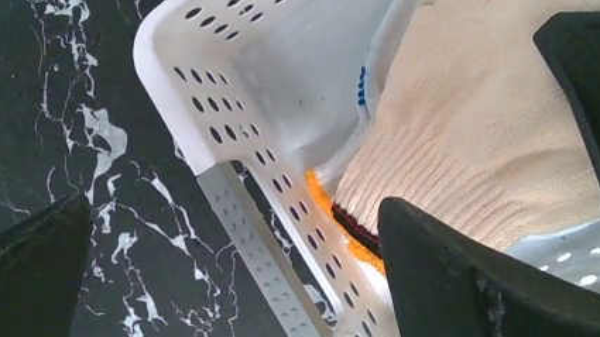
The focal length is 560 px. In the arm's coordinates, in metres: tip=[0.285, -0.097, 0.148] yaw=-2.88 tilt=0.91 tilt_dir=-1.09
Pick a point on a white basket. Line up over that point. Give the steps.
White basket: at (249, 59)
Going straight down, the gripper lands at: (310, 180)
Gap right in the picture: about -0.033 m
Gap up in the picture: about 0.062 m
Picture right, in the arm's axes = (cos(yaw), sin(yaw)) = (cos(-2.88), sin(-2.88)) = (-0.966, -0.259)
Picture up, in the arm's axes = (-sin(yaw), cos(yaw)) = (0.259, -0.966)
Move = gap right * picture right + gap up * picture up = -0.033 * (-0.966, -0.259) + 0.062 * (0.259, -0.966) = (0.048, -0.051) m
Goal = tip + move = (0.285, -0.097) + (0.048, -0.051) = (0.333, -0.148) m
Length of the move = sqrt(0.048^2 + (-0.051)^2) = 0.070 m
Already lined up (within 0.02 m)? 0.070 >= 0.02, so no
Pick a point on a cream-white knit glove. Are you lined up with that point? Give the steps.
Cream-white knit glove: at (475, 140)
Going straight down, the gripper lands at: (310, 180)
Gap right in the picture: about 0.070 m
Gap up in the picture: about 0.019 m
Picture right, in the arm's axes = (cos(yaw), sin(yaw)) = (cos(-2.88), sin(-2.88)) = (-0.966, -0.259)
Picture up, in the arm's axes = (-sin(yaw), cos(yaw)) = (0.259, -0.966)
Move = gap right * picture right + gap up * picture up = 0.070 * (-0.966, -0.259) + 0.019 * (0.259, -0.966) = (-0.063, -0.036) m
Goal = tip + move = (0.285, -0.097) + (-0.063, -0.036) = (0.222, -0.133) m
Length of the move = sqrt((-0.063)^2 + (-0.036)^2) = 0.073 m
Lined up (within 0.02 m)? 0.073 >= 0.02, so no
